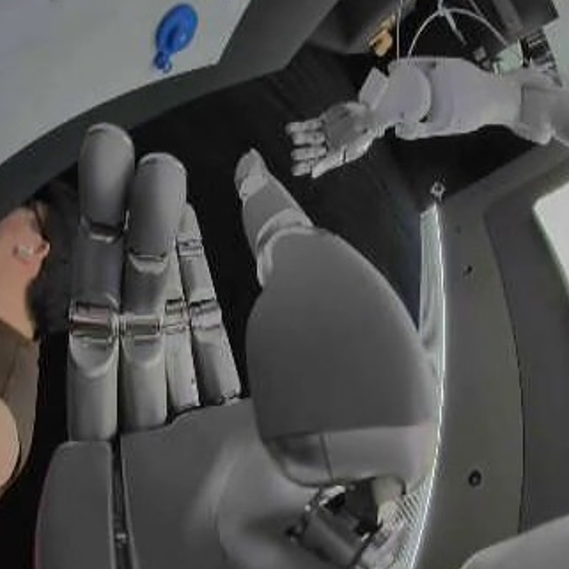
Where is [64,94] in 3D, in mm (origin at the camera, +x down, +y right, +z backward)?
(-154, -216, -139)

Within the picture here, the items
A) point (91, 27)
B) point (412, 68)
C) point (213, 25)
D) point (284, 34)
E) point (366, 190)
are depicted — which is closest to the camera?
point (91, 27)

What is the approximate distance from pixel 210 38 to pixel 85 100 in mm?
212

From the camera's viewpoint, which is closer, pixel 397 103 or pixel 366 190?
pixel 397 103

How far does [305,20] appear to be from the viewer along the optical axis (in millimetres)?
506

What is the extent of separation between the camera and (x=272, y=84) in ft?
4.318

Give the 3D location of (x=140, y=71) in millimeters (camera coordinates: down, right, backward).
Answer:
(-220, -176, -217)

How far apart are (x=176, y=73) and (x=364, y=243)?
5.041ft

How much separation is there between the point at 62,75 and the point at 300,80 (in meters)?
1.872

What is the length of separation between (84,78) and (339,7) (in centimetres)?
142.8

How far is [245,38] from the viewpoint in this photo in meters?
0.373

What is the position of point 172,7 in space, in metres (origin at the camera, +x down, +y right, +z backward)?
(-0.253, -0.115, -0.175)

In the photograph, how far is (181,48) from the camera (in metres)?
0.221

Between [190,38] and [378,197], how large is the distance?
2.095 metres

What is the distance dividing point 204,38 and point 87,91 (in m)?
0.193

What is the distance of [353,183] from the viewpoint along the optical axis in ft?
5.683

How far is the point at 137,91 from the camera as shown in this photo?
246 mm

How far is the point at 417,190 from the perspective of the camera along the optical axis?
108.40 inches

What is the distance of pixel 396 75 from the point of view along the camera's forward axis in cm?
31.9

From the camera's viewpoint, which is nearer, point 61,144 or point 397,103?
point 61,144

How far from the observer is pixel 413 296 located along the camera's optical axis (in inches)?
86.66

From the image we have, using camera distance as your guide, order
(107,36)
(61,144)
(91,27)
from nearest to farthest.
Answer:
(91,27)
(107,36)
(61,144)

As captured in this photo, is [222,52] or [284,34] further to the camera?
[284,34]
